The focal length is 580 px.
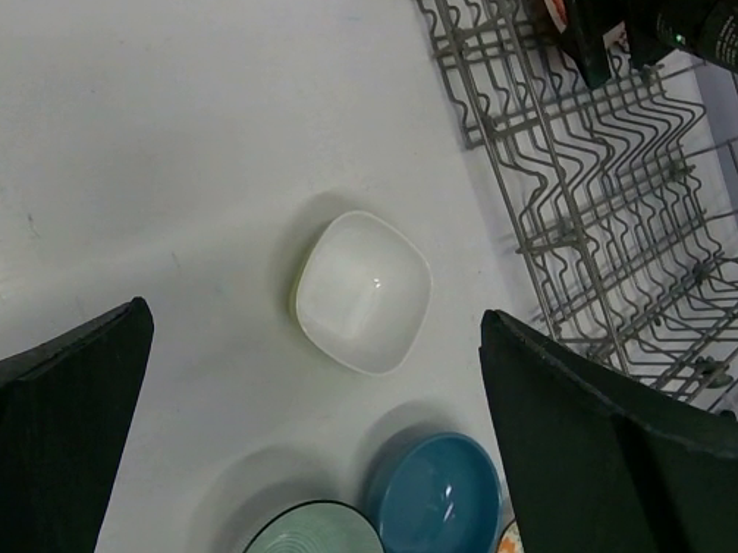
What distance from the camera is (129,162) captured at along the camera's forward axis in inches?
13.80

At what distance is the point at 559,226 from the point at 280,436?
1.127ft

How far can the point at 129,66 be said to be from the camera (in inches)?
13.89

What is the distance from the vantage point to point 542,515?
10.7cm

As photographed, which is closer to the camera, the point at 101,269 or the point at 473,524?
the point at 101,269

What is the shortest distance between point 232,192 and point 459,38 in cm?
25.0

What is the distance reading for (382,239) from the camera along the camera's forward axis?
41.6 cm

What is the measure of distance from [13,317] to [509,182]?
41.9 centimetres

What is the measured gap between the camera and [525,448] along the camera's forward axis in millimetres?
116

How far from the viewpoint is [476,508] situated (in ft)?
1.52

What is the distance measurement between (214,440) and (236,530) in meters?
0.06

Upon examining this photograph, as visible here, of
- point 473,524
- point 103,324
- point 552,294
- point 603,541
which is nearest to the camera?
point 603,541

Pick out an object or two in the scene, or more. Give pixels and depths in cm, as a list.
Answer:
- rack (603,176): 62.4 cm

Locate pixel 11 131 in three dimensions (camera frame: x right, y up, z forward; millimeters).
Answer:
(-206, 83, 313)

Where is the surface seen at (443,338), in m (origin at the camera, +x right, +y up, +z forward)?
(0.062, -0.051, 0.487)

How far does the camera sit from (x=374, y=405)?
0.45m

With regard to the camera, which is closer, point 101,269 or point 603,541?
point 603,541

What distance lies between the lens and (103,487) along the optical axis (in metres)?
0.12
